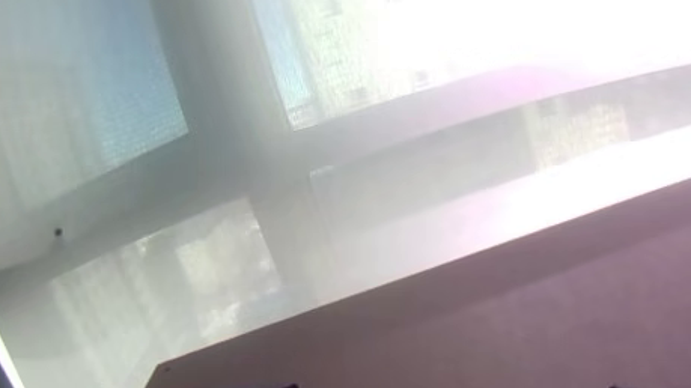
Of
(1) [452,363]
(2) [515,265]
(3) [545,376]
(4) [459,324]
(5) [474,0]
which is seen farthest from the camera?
(5) [474,0]

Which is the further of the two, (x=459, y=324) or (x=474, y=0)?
(x=474, y=0)

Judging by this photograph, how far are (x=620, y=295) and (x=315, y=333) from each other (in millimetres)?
256

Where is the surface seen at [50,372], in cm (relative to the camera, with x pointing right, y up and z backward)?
(-49.8, -26.2, -71.7)

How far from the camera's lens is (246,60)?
648mm

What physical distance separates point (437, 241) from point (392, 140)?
148 mm

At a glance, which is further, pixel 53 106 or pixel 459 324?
pixel 53 106

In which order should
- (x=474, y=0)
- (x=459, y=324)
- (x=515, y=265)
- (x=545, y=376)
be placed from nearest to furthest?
(x=545, y=376)
(x=459, y=324)
(x=515, y=265)
(x=474, y=0)

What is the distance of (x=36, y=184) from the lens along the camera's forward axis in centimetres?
66.5

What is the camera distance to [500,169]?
674 mm

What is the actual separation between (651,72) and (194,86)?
635 mm

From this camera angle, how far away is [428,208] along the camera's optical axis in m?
0.681

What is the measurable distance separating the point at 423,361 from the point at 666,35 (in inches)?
24.75

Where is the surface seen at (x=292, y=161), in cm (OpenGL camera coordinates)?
(-6.9, 4.2, -67.0)

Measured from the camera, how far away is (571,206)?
0.681m

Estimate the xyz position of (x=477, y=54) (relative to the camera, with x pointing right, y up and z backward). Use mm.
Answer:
(166, 186, -651)

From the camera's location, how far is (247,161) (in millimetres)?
669

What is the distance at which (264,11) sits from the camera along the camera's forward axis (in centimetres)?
63.8

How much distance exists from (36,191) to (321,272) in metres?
0.442

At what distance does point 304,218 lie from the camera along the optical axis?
68.1cm

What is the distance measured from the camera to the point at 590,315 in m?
0.320

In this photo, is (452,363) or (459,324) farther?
(459,324)

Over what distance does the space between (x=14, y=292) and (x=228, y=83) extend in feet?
1.539
